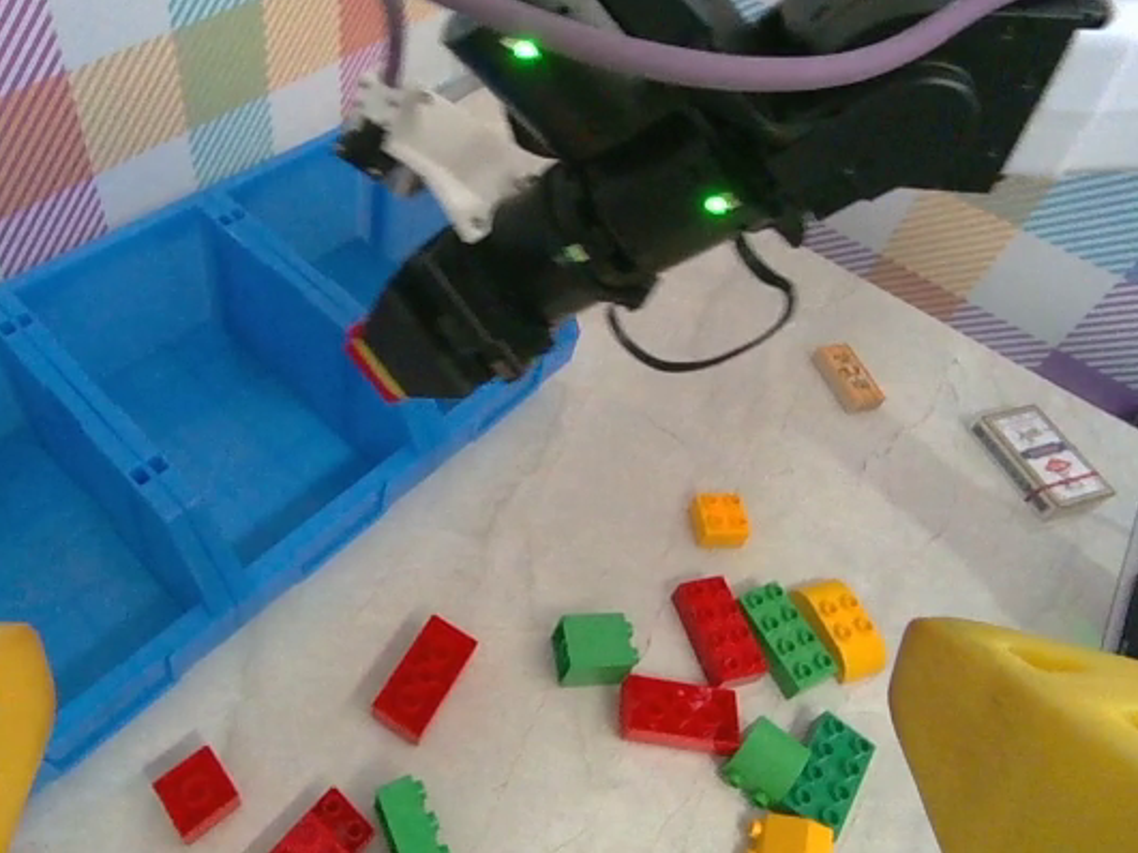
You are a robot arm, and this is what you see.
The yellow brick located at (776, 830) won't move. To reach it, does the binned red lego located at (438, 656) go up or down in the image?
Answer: down
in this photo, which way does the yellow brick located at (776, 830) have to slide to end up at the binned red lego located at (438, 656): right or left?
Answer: left
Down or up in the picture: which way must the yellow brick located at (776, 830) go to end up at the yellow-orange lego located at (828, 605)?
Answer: up
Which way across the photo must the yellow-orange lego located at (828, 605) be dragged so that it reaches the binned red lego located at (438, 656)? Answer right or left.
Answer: left
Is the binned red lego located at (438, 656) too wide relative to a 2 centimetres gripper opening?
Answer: yes
